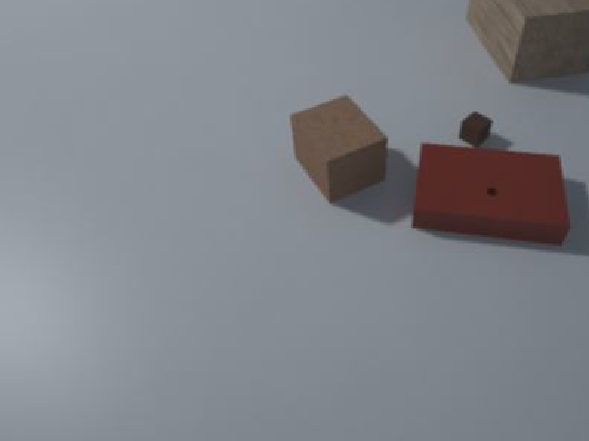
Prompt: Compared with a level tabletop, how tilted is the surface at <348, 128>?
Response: 0°.

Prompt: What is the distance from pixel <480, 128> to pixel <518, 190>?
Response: 0.08m.

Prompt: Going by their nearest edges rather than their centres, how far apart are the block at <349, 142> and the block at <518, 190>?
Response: 0.03m.

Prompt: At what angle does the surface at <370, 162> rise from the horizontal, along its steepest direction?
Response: 90°.

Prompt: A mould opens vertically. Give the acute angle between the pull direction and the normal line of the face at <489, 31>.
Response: 90°.

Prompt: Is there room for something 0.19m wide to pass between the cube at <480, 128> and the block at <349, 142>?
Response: Nope.

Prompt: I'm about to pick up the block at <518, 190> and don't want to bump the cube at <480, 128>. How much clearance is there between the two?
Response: 0.03m.

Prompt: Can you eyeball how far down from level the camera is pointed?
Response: 49°.

